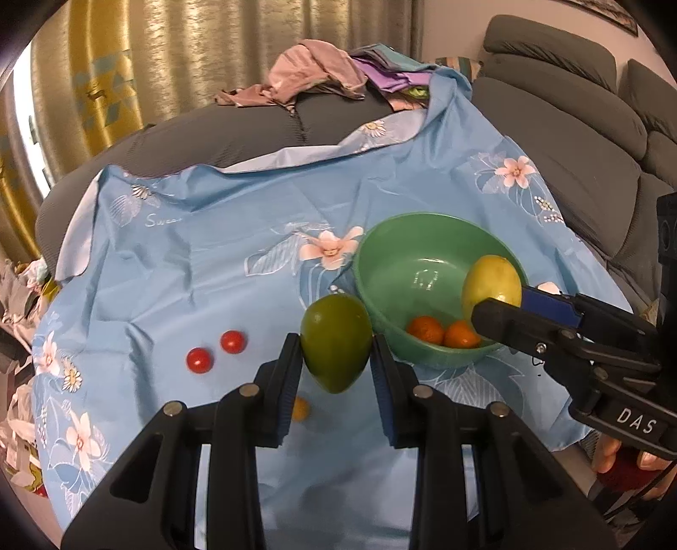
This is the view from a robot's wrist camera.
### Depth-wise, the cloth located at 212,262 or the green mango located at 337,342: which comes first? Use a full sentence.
Of the cloth located at 212,262 and the green mango located at 337,342, the shallower in depth is the green mango.

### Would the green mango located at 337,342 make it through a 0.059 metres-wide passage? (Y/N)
Y

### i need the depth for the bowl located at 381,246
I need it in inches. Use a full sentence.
Seen from the camera, the bowl located at 381,246 lies at a depth of 12.8 inches.

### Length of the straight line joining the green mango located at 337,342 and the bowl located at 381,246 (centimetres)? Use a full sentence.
Between the green mango located at 337,342 and the bowl located at 381,246, the distance is 23.9 centimetres.

